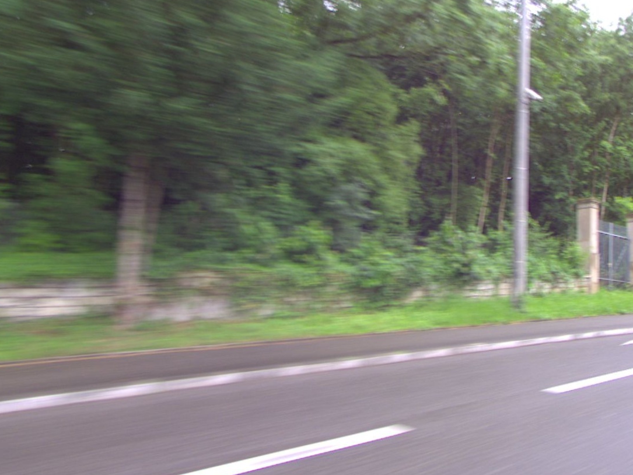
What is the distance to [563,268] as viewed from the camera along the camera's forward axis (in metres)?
21.2

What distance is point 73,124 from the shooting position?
355 inches

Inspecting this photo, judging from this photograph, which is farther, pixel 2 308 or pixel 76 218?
pixel 76 218

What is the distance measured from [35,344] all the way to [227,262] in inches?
182

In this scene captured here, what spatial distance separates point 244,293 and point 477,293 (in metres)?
8.61

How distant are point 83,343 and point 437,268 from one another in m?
10.6

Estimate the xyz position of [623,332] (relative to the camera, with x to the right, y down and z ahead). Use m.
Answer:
(7.69, 2.27, 14.10)

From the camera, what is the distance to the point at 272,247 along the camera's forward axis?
16.1 metres

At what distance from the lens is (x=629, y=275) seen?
2605 centimetres

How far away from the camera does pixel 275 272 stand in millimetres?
13504

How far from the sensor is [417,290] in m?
16.6

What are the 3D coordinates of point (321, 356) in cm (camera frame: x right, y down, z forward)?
(8, 185, 932)

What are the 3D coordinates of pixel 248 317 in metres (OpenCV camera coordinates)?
(-1.52, 1.72, 13.02)

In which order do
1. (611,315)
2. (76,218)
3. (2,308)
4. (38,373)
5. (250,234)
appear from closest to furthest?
(38,373)
(2,308)
(250,234)
(76,218)
(611,315)

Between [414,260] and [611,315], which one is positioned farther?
[611,315]

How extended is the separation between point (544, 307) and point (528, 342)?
224 inches

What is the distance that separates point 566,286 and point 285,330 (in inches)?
561

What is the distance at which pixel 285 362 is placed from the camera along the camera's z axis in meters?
8.70

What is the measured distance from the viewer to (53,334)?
32.1 feet

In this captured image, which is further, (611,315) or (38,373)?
(611,315)

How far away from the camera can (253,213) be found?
15.2m

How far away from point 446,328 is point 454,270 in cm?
382

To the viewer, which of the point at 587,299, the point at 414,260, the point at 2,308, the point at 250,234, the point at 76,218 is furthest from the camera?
the point at 587,299
